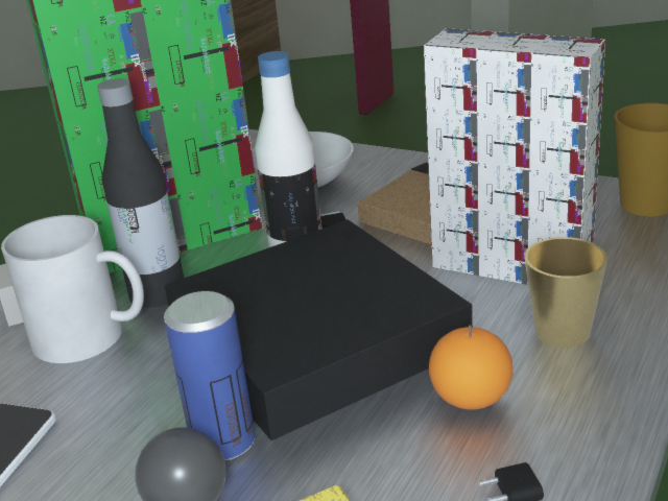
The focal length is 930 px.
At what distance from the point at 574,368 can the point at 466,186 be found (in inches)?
8.40

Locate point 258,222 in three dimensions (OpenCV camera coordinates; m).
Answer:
(-0.088, -0.032, 1.093)

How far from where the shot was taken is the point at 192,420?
2.413ft

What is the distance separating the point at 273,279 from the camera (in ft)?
2.951

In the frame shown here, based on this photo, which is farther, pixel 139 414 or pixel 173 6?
pixel 173 6

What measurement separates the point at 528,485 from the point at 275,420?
8.29 inches

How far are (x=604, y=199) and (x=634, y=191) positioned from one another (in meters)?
0.056

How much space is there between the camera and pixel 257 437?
0.776m

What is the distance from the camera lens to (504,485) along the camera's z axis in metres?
0.684

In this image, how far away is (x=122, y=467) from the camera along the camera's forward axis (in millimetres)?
760

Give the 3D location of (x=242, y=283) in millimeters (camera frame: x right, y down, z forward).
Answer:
(-87, 32, 898)

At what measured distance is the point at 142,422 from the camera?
80.8 centimetres

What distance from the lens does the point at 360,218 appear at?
1.088m

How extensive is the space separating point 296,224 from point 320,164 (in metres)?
0.271

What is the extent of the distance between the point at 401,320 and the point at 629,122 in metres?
0.421

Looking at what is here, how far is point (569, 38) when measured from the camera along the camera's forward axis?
2.795ft

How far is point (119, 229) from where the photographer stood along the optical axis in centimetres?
93.0

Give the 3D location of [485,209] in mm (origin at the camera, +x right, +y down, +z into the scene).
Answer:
(151, -41, 923)

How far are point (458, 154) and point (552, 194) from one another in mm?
99
